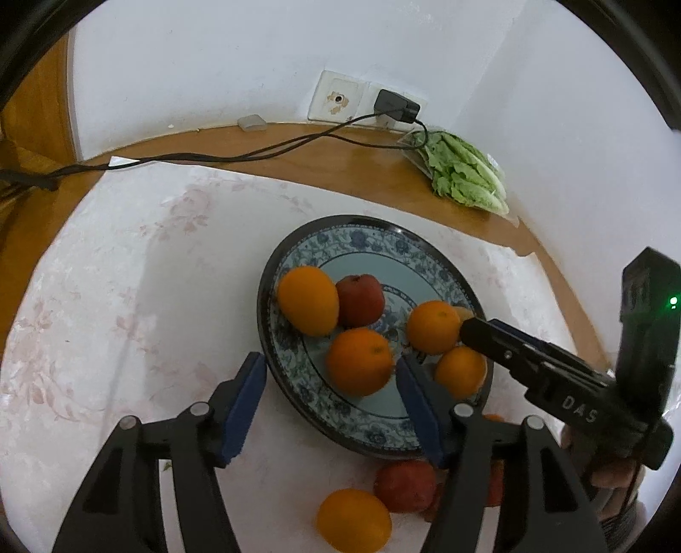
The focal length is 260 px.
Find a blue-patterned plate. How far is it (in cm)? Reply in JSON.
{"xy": [341, 244], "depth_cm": 19.3}
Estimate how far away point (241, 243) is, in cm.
17.7
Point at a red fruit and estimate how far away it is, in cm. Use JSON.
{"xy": [360, 294], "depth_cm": 14.5}
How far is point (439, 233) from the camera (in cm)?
27.3
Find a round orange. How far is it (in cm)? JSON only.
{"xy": [358, 357], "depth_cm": 12.4}
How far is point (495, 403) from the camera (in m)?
0.171
